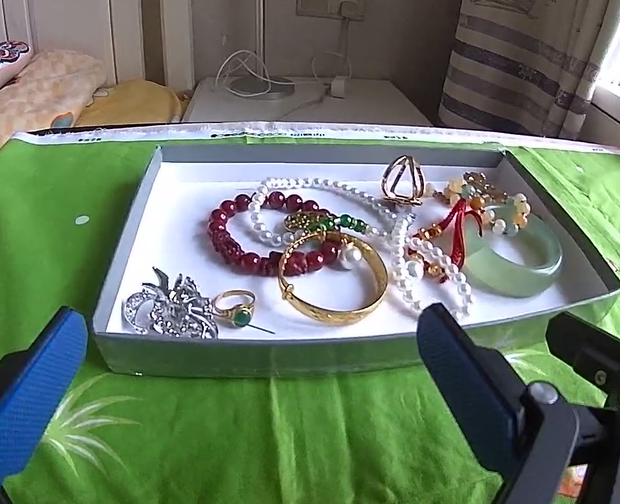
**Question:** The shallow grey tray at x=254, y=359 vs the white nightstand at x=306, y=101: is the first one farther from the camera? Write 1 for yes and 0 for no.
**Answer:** 0

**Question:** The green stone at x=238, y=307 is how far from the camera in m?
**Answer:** 0.197 meters from the camera.

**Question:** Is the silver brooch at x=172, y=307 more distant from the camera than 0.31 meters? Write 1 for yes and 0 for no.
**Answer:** 0

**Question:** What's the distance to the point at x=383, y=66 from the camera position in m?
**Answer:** Close to 0.980 meters.

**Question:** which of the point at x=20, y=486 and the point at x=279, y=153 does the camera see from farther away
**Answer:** the point at x=279, y=153

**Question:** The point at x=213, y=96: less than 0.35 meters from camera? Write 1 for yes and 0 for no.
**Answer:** 0

